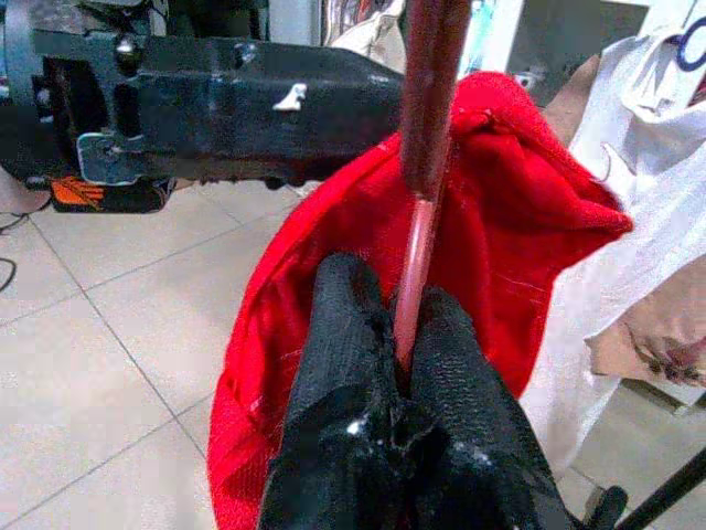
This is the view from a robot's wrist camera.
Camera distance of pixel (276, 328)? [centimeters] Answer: approx. 10.0 centimeters
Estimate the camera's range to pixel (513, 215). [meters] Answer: approx. 0.111 meters
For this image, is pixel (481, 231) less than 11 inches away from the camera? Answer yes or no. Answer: yes
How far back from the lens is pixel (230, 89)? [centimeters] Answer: approx. 9.2 centimeters
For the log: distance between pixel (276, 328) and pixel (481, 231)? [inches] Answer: approx. 2.2 inches
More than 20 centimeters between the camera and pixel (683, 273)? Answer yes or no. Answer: yes
